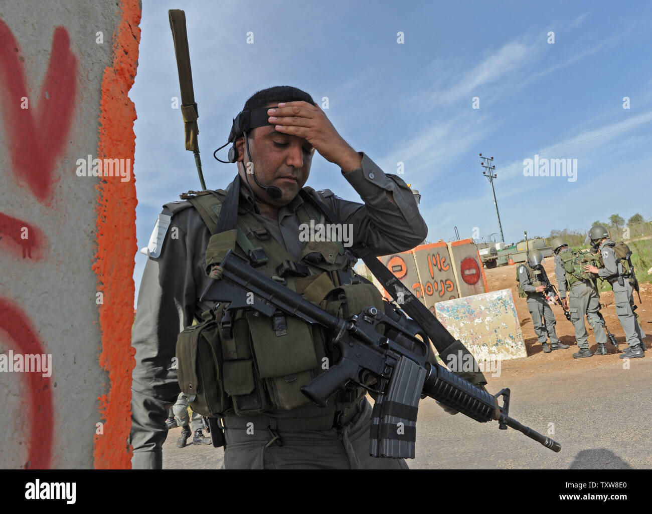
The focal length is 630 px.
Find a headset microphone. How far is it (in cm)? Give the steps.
Position in the image: (241, 130)
Edges: (241, 110), (273, 199)
Size in pixels = sqrt((273 - 241)**2 + (199 - 110)**2) = 95 px
Real size ~ 21.0 cm
Depth = focal length * real size / size in pixels = 630 * 21.0 / 95 = 139.3 cm
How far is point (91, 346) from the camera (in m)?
0.99
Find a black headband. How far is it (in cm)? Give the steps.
Position in the image: (249, 121)
Edges: (228, 134), (277, 105)
Size in pixels = sqrt((277 - 228)**2 + (134 - 105)**2) = 57 px
Real size ~ 12.6 cm
Depth = focal length * real size / size in pixels = 630 * 12.6 / 57 = 139.3 cm
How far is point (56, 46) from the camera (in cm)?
99.1
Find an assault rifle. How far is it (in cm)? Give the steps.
Position in the image: (367, 362)
Edges: (216, 268), (558, 451)
Size in pixels = sqrt((558 - 216)**2 + (451 - 268)**2) = 388 px
Real size ~ 79.9 cm
Depth = focal length * real size / size in pixels = 630 * 79.9 / 388 = 129.7 cm
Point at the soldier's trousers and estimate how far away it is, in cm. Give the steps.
Position in the image: (307, 448)
Edges: (225, 451), (402, 459)
Size in pixels = sqrt((402 - 225)**2 + (459 - 451)**2) = 177 px
Real size ~ 35.2 cm
Depth = focal length * real size / size in pixels = 630 * 35.2 / 177 = 125.3 cm
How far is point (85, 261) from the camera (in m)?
0.99
